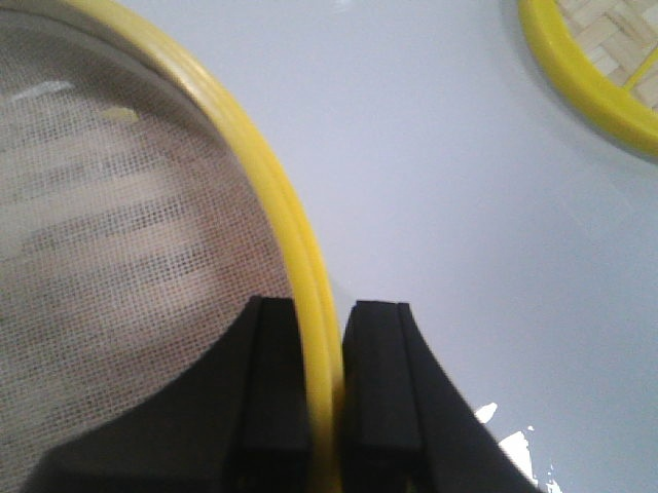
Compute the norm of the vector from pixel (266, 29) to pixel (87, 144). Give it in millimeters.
roughly 176 millimeters
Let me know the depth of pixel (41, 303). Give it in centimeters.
Somewhere near 15.0 centimeters.
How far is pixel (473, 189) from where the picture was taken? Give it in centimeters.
I'd estimate 28.6 centimeters.
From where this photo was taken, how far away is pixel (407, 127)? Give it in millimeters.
It's 294 millimeters away.
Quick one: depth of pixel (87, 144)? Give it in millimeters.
That's 160 millimeters.
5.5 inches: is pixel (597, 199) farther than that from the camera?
Yes.
